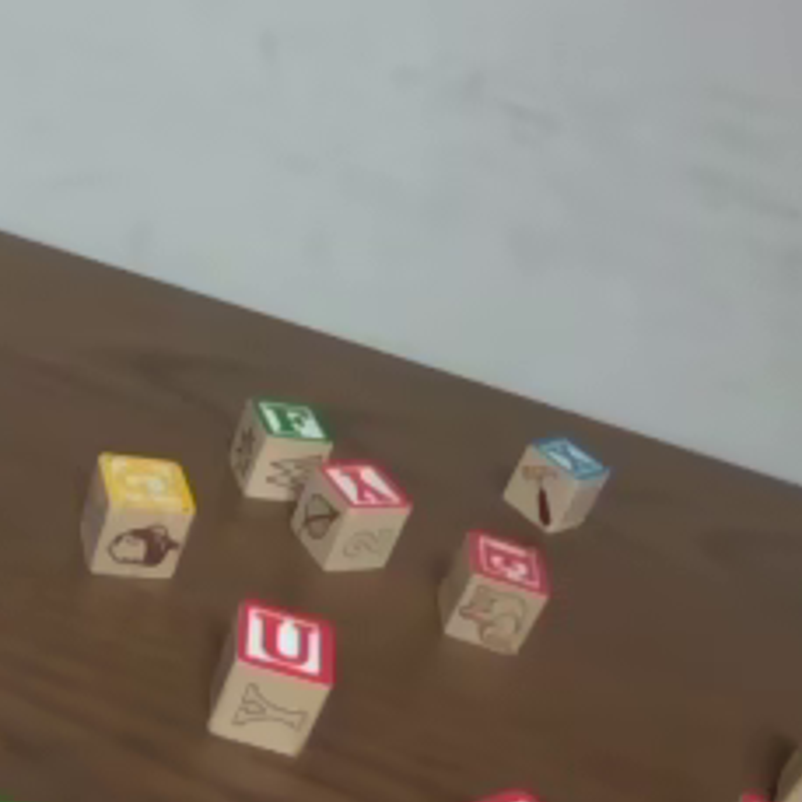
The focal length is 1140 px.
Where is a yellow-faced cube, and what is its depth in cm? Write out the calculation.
Location: (141, 509)
Edge pixels: (131, 577), (144, 458)
Size in pixels = √((144 - 131)² + (577 - 458)²) = 120 px
Physical size ≈ 4.1 cm
Depth = focal length · physical size / size in pixels = 1140 · 4.1 / 120 = 39.0 cm
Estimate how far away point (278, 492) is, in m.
0.47
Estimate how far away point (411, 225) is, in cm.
59.5
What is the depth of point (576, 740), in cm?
39.8
